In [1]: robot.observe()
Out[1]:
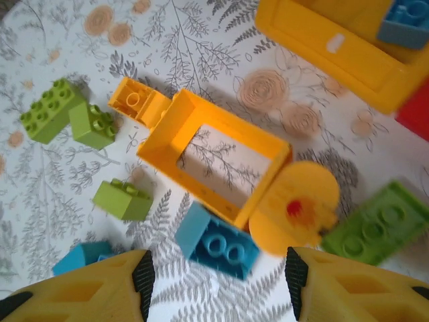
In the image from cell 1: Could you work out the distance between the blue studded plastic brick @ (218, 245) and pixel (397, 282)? Approximately 122 millimetres.
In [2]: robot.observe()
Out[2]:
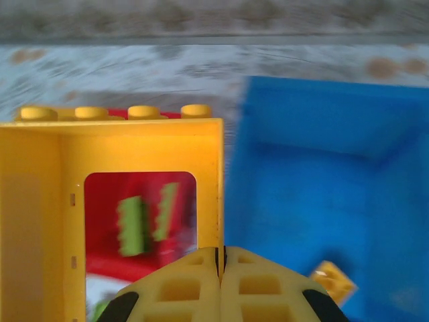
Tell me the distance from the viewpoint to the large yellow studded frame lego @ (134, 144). Its depth is about 119 millimetres.
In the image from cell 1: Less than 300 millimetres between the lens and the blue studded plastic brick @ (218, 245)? Yes.
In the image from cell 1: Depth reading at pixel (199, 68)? 241 millimetres.
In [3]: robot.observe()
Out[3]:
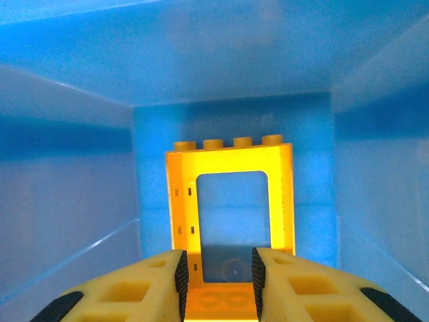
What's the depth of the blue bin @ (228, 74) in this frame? That's 115 millimetres.
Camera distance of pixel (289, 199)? Pixel (289, 199) sits about 152 millimetres away.
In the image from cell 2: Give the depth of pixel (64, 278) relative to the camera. 126 millimetres from the camera.
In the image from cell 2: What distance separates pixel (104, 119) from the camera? Around 96 millimetres.
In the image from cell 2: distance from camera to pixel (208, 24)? It's 422 millimetres away.
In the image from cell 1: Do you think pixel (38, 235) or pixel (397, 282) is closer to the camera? Pixel (397, 282), it seems.
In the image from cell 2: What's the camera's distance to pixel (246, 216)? Looks like 299 millimetres.
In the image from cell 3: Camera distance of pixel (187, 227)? It's 165 millimetres away.
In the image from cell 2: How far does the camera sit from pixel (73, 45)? Its depth is about 480 millimetres.
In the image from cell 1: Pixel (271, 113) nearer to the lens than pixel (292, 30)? No.
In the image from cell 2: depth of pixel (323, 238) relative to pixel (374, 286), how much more By about 42 millimetres.
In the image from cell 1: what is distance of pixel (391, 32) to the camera It's roughly 181 millimetres from the lens.
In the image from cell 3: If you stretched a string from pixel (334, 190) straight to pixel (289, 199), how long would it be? Roughly 28 millimetres in a straight line.
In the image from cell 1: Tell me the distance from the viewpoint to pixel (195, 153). Around 222 millimetres.
